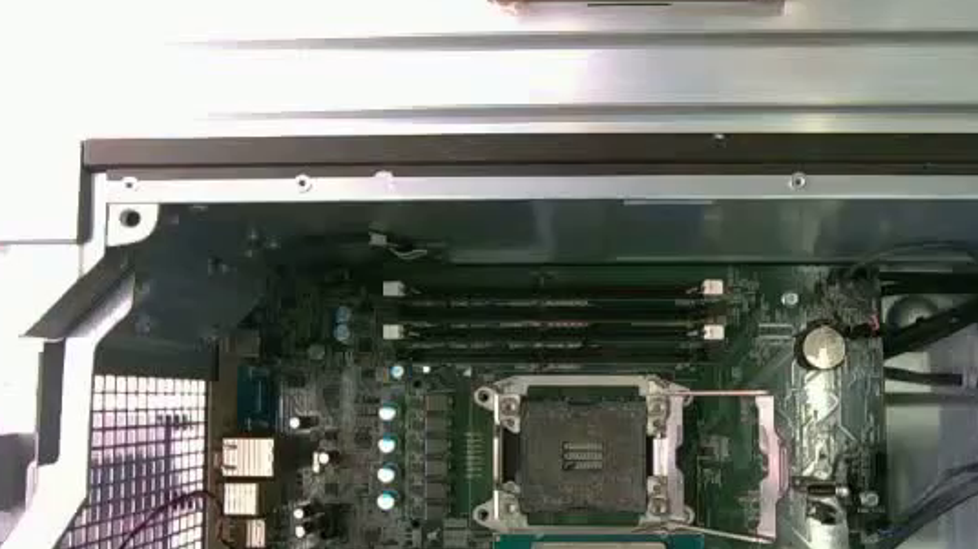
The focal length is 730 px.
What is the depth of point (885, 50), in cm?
37.1
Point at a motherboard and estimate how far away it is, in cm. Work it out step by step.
Pixel: (458, 405)
Endpoints: (283, 480), (879, 485)
Apparent size = √((879 - 283)² + (485 - 480)²) = 596 px
Physical size ≈ 28.2 cm
Depth = focal length · physical size / apparent size = 730 · 28.2 / 596 = 34.5 cm
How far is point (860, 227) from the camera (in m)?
0.275
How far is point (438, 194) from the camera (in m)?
0.201
